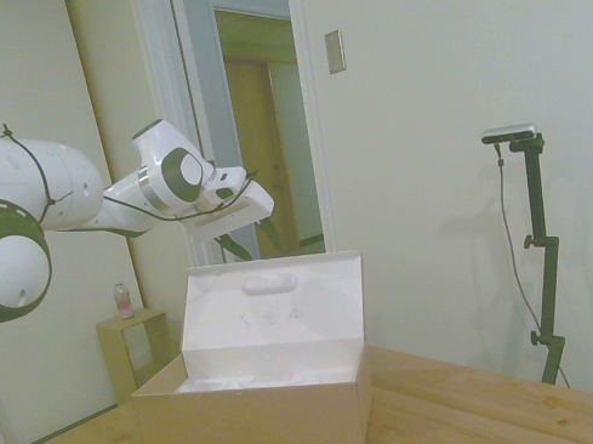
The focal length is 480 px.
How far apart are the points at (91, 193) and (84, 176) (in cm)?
2.2
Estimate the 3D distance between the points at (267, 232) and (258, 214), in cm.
5.6
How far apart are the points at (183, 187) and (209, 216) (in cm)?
18.1
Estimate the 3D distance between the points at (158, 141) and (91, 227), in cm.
18.5
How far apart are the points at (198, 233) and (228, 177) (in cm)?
16.5
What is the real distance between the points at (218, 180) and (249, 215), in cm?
9.0
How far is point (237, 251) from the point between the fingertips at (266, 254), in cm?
6.3
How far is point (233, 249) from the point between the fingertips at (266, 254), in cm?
7.1
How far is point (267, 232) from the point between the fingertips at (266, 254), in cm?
7.9
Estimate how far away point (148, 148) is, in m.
0.81
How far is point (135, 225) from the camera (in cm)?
82.3
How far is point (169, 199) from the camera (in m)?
0.79
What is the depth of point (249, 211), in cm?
94.8
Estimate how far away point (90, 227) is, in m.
0.74
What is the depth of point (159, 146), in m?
0.81
